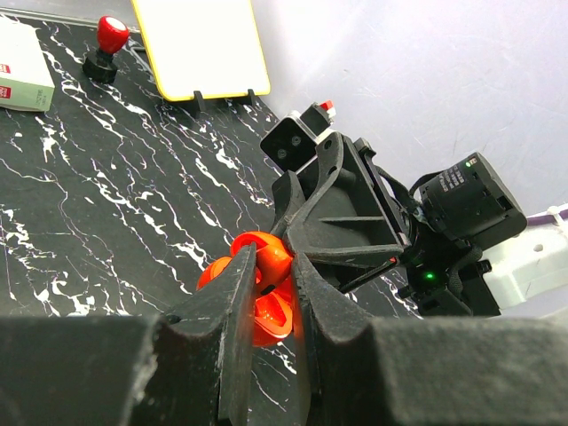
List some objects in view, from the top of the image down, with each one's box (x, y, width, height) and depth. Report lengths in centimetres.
- yellow framed whiteboard: [131, 0, 139, 101], 57.0 cm
- white cardboard box: [0, 17, 54, 94], 34.0 cm
- black display stand: [177, 89, 79, 29], 51.2 cm

